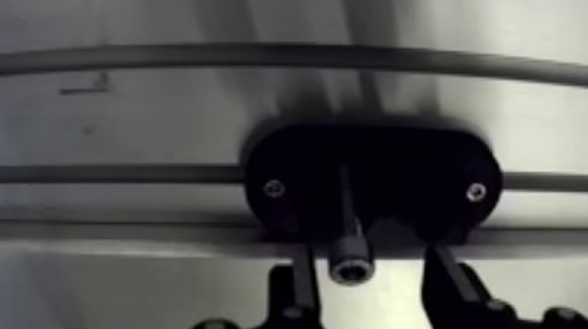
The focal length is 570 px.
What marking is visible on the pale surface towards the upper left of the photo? There is a small, dark, angular mark resembling a corner.
I'm trying to tell which is farther from the camera, point [288, 68] or point [86, 322]. point [86, 322]
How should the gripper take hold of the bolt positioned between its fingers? The gripper should centre its fingers on either side of the bolt's head and close them gently.
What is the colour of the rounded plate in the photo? Black
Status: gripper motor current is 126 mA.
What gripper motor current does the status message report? 126 mA
